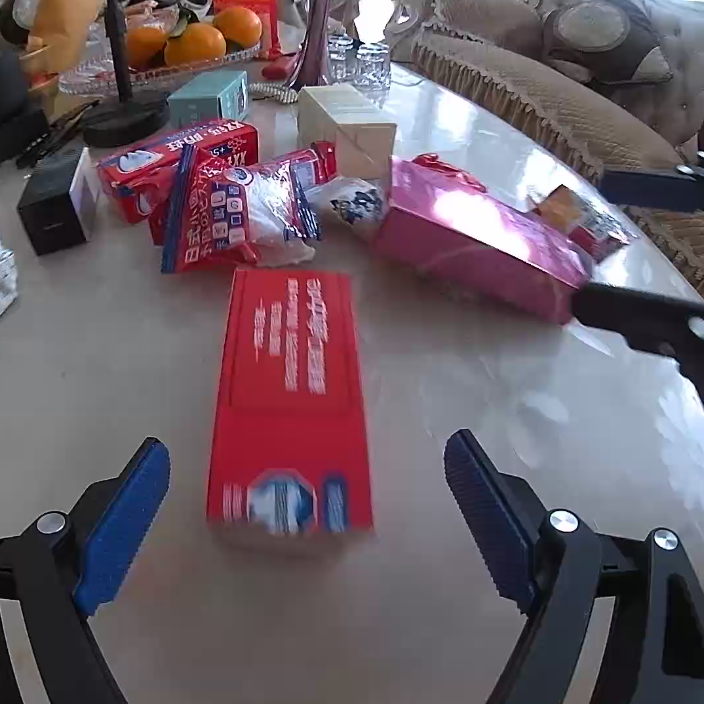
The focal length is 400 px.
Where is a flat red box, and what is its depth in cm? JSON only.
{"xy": [290, 399], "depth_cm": 12.5}
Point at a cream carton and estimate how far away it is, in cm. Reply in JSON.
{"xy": [348, 124], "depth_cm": 24.1}
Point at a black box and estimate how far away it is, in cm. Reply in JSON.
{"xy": [54, 206], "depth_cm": 20.2}
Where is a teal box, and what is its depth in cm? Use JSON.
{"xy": [208, 97], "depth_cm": 27.5}
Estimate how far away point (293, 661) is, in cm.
10.2
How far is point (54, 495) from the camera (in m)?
0.132
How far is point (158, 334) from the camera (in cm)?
18.5
